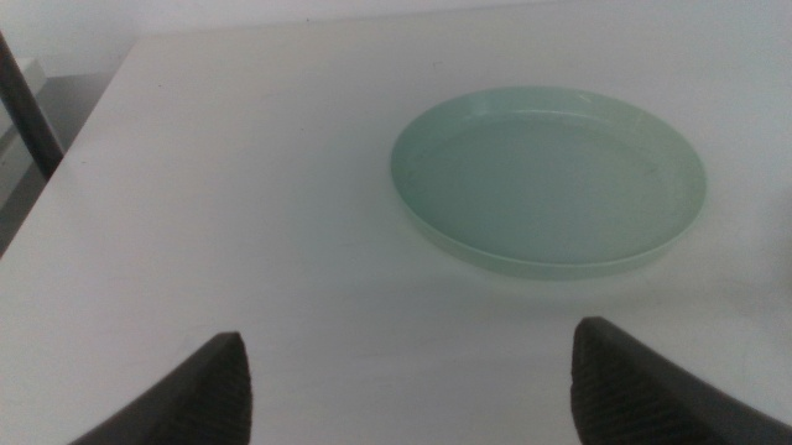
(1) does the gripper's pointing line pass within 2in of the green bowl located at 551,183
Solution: No
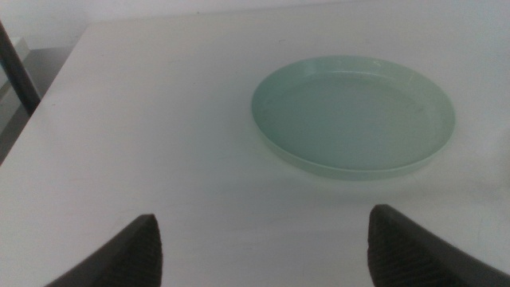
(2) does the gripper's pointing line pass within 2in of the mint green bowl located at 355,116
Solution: No
